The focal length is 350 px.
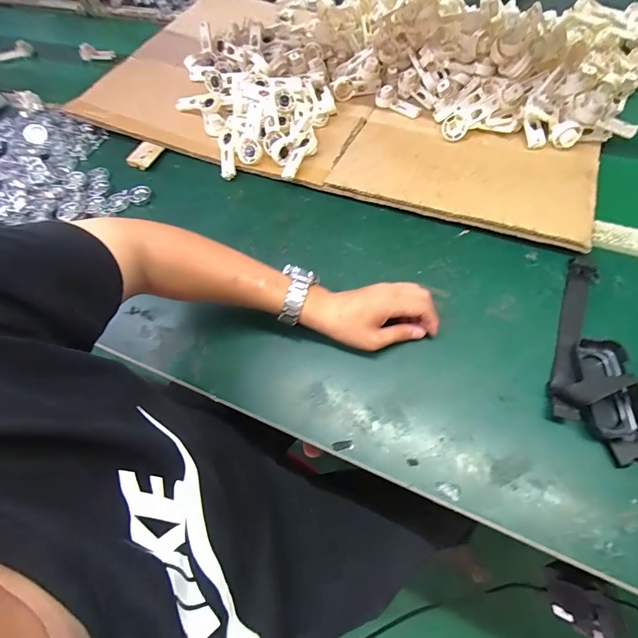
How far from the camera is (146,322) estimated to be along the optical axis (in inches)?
20.08

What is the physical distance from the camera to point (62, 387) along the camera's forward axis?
22.5 cm

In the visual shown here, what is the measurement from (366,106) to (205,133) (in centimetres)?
31.0

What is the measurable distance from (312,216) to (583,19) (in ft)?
2.424

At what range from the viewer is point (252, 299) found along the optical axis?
424mm

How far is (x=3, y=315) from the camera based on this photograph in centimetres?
22.1

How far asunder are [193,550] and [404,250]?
43.8 centimetres

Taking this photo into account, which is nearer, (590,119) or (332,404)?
(332,404)

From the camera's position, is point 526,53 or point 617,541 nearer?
point 617,541

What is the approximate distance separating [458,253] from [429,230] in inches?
2.23

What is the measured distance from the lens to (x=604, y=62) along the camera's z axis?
61.9 centimetres

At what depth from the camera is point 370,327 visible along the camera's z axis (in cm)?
41.9

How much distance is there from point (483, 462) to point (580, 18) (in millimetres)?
922

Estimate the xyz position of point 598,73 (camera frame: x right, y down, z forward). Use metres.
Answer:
(0.483, -0.424, 0.605)

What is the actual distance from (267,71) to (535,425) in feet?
2.337

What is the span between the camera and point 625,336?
43.3 centimetres

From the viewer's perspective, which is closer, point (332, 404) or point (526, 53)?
point (332, 404)

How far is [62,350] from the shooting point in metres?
0.236

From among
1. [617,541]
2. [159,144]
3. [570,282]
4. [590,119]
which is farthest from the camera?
[159,144]

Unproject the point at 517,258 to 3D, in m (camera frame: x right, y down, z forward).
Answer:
(0.279, -0.085, 0.493)

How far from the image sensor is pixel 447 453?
1.282ft

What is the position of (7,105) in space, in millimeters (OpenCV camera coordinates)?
(-700, -480, 786)

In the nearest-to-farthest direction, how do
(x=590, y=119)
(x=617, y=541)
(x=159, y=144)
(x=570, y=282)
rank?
1. (x=617, y=541)
2. (x=570, y=282)
3. (x=590, y=119)
4. (x=159, y=144)
